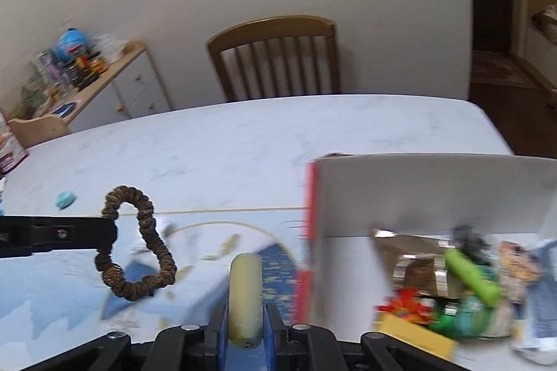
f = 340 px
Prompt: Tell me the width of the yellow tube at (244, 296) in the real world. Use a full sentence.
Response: The true width of the yellow tube at (244, 296) is 1.5 cm.

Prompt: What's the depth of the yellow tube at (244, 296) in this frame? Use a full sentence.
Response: The z-distance from the camera to the yellow tube at (244, 296) is 14.5 cm.

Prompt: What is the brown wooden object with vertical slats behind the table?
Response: a chair

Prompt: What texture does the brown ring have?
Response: braided, rope-like

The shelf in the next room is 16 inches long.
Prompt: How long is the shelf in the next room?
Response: 16 inches

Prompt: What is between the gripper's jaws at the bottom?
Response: a pale yellow cylindrical object

